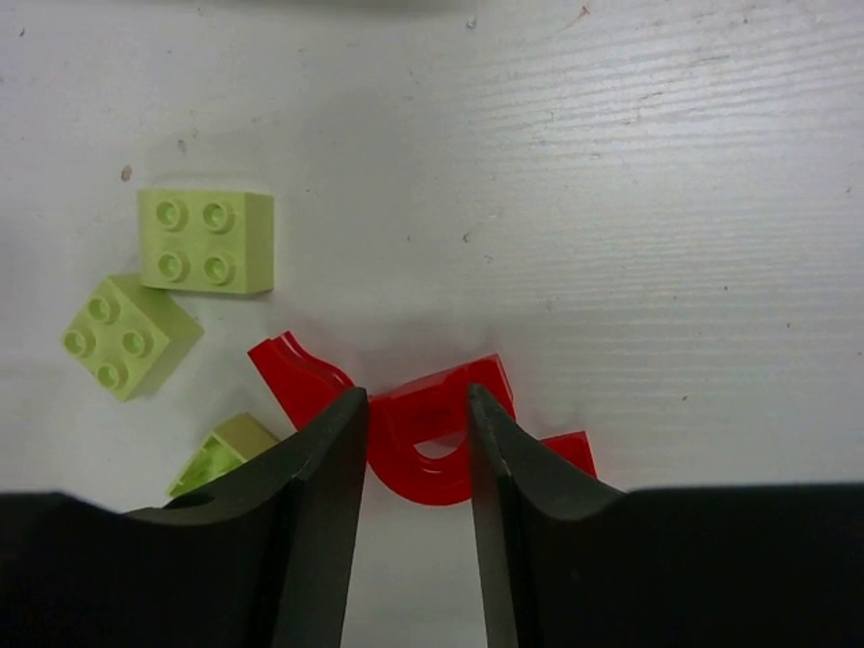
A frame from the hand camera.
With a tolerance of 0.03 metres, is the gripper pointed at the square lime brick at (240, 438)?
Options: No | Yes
No
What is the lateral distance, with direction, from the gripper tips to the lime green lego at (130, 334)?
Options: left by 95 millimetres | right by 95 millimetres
left by 95 millimetres
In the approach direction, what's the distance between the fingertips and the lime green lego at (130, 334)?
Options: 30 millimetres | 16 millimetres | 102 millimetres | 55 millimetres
30 millimetres
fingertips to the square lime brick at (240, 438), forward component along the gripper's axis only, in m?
0.006 metres
